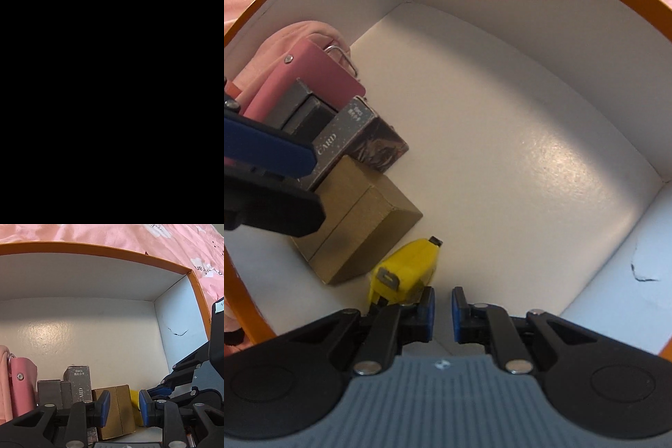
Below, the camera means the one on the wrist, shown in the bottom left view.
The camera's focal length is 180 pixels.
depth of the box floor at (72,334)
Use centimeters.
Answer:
Approx. 25.1 cm.
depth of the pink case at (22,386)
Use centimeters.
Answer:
Approx. 13.7 cm.
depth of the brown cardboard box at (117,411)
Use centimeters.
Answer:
Approx. 18.1 cm.
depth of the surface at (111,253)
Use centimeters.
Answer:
Approx. 19.2 cm.
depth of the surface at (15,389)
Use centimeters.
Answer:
Approx. 13.3 cm.
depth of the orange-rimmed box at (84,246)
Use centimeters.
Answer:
Approx. 17.6 cm.
